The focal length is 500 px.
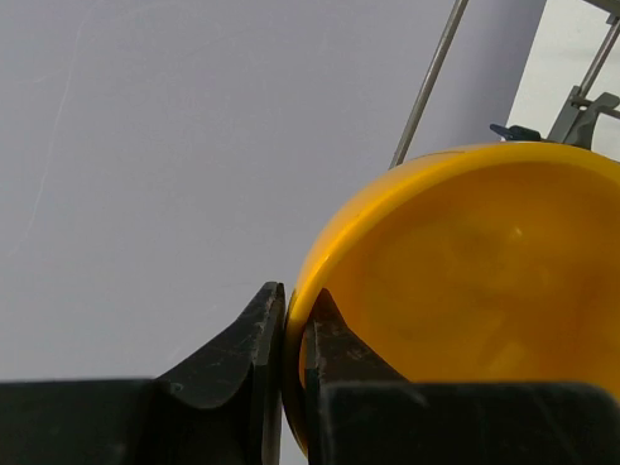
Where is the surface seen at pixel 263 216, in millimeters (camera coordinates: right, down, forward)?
(-34, -11, 362)

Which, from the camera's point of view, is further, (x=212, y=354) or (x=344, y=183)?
(x=344, y=183)

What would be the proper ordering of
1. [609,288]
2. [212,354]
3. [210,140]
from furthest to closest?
1. [210,140]
2. [609,288]
3. [212,354]

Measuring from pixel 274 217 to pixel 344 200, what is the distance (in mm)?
56

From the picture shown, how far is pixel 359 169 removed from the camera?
37.4 cm

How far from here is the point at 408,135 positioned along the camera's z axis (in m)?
0.208

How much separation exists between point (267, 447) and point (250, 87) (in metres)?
0.277

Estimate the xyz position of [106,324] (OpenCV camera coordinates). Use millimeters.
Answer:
(-144, 65, 351)

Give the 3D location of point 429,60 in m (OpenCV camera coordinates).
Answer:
(0.088, -0.126, 0.361)

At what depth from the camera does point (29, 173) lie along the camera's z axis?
301 mm

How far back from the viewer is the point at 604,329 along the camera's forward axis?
0.146 meters

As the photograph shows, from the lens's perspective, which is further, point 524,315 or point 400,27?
point 400,27

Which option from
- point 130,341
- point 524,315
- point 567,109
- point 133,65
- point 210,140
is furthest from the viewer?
point 130,341

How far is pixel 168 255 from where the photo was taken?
1.144 feet

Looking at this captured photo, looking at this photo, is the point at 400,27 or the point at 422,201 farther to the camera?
the point at 400,27

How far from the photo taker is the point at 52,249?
32.1cm

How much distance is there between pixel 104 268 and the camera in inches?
13.25

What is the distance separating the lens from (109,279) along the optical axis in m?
0.340

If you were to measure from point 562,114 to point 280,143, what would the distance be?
0.182 metres

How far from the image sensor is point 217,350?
9.2 centimetres

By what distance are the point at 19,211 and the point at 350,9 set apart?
0.248 meters

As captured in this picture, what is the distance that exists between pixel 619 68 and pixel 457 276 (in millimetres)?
219

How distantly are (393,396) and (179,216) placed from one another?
1.059 feet
